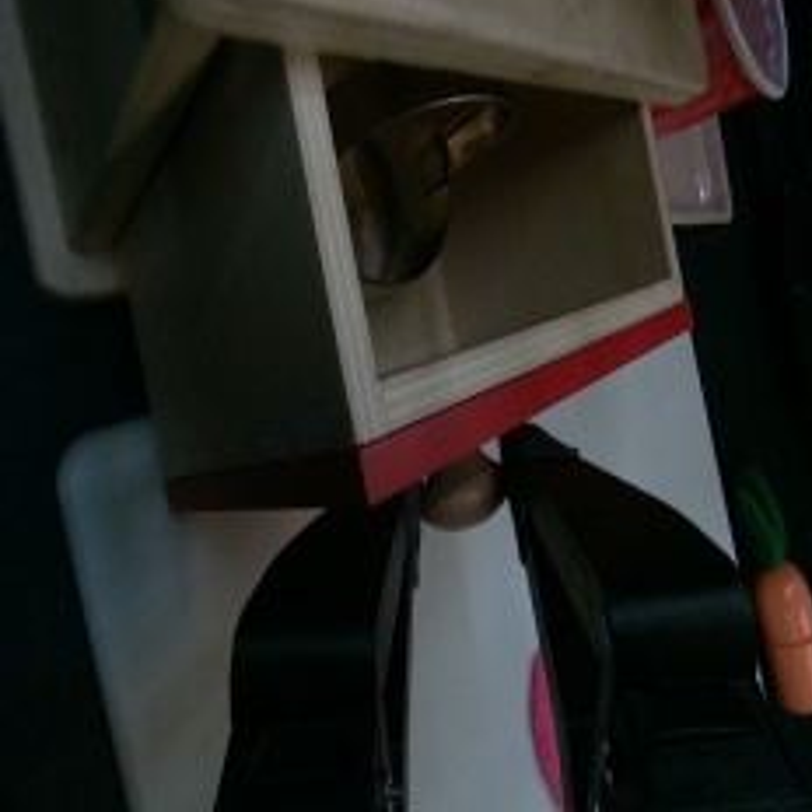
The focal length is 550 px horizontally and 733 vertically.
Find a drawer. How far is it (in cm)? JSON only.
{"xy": [278, 379], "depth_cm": 8.9}
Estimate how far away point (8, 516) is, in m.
0.122
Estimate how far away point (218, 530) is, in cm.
14.6
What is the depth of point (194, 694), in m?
0.138
